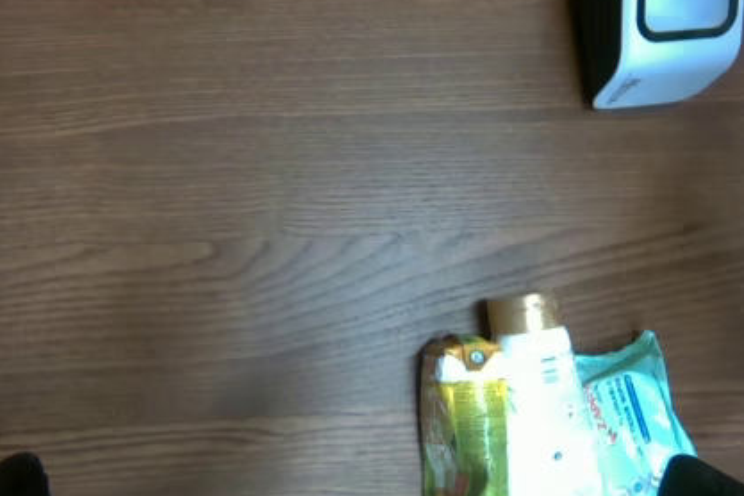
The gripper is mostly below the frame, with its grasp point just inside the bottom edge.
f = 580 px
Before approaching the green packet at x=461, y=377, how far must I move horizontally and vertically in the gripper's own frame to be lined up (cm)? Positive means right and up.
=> [7.3, -14.0]
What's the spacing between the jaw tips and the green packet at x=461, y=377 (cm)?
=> 27.7
